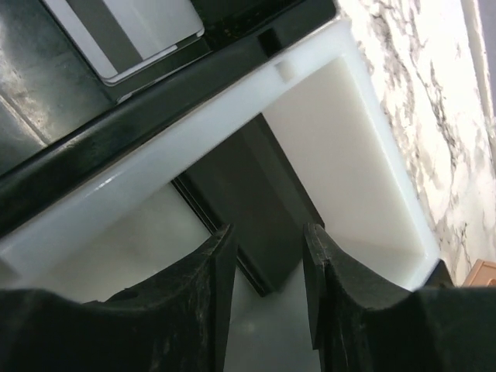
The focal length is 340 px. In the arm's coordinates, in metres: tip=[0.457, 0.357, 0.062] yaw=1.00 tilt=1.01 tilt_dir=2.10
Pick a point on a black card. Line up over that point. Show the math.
Black card: at (250, 186)
Spot straight below the gripper: (229, 221)
Offset right in the picture ≈ 0.006 m
Offset up in the picture ≈ 0.019 m
Picture right, in the arm's axes = (cos(yaw), sin(yaw)) = (cos(1.00), sin(1.00)) = (0.540, 0.841)
Picture up, in the arm's axes = (-sin(yaw), cos(yaw)) = (-0.841, 0.540)
Move = offset right × picture right + offset up × picture up = 0.006 × (0.540, 0.841) + 0.019 × (-0.841, 0.540) = (-0.013, 0.015) m
Target = tip + move = (0.457, 0.357) + (-0.013, 0.015) = (0.444, 0.372) m
Distance to move = √((-0.013)² + 0.015²) = 0.01985 m
Already lined up (within 0.02 m)? 0.01985 < 0.02, so yes
